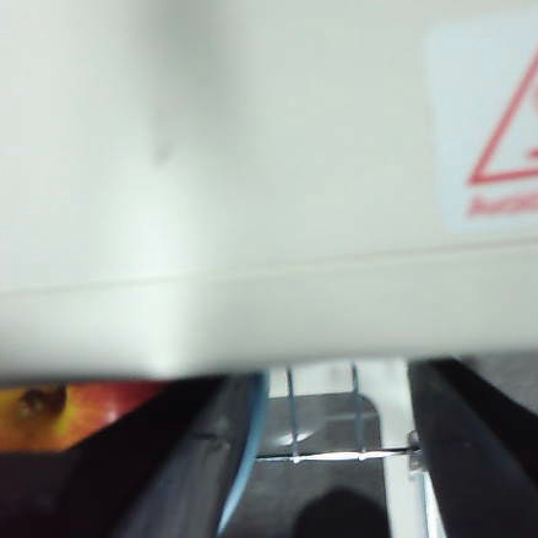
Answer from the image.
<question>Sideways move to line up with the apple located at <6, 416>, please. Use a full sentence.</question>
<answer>Compared with the fingertips, the apple located at <6, 416> sits off to the side by 7.9 cm to the left.</answer>
